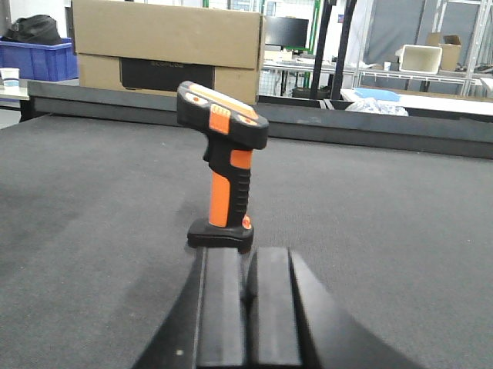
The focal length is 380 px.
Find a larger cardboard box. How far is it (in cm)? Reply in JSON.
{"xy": [141, 48], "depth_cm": 96.6}
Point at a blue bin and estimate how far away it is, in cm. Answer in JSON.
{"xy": [40, 61], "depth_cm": 165.1}
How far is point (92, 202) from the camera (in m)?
0.541
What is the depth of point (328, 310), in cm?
8.4
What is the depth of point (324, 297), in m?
0.090
